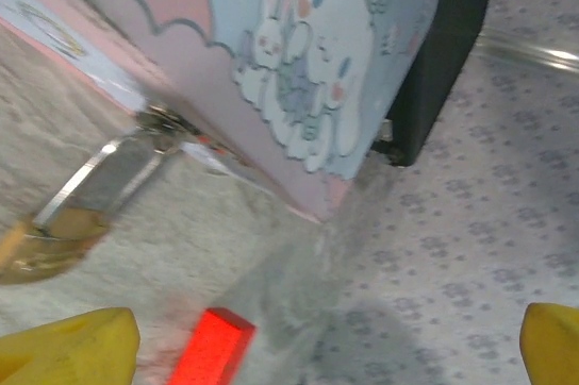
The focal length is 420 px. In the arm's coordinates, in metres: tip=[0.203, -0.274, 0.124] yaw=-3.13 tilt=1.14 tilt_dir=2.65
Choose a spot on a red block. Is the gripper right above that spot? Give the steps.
Red block: at (214, 353)
Going straight down, the gripper lands at: (9, 155)
Gap right in the image ≈ 0.006 m
Gap up in the image ≈ -0.185 m
Image right, in the arm's axes = (cos(yaw), sin(yaw)) = (cos(-3.13), sin(-3.13)) = (-1.000, -0.012)
Image up, in the arm's axes = (-sin(yaw), cos(yaw)) = (0.012, -1.000)
Move = gap right × image right + gap up × image up = 0.006 × (-1.000, -0.012) + (-0.185) × (0.012, -1.000) = (-0.008, 0.185) m
Target = tip + move = (0.203, -0.274) + (-0.008, 0.185) = (0.195, -0.089) m
Length of the move = √((-0.008)² + 0.185²) = 0.185 m
Lined up (within 0.02 m)? 0.185 ≥ 0.02, so no
